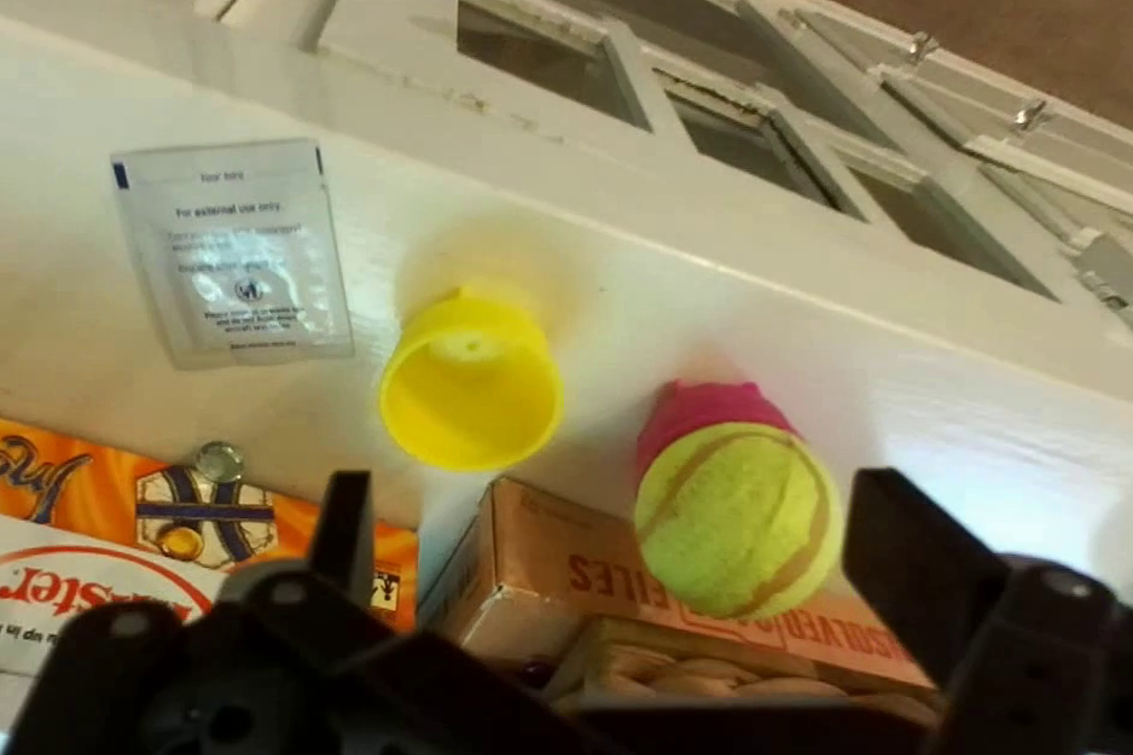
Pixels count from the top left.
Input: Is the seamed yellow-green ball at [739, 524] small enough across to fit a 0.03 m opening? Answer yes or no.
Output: no
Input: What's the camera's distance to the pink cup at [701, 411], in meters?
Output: roughly 0.288 m
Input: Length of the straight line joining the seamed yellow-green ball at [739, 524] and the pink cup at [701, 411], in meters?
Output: roughly 0.045 m
